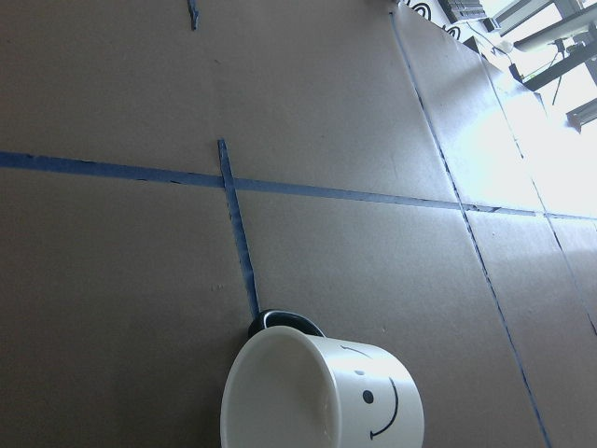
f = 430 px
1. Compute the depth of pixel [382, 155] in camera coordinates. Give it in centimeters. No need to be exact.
Close to 52 centimeters.
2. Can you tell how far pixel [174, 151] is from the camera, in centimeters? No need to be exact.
Estimated at 32 centimeters.
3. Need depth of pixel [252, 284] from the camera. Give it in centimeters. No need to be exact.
That's 32 centimeters.
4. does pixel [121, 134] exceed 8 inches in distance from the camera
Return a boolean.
true
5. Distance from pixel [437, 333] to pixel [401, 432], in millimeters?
That's roughly 246 millimeters.
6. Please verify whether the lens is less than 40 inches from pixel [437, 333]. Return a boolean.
true
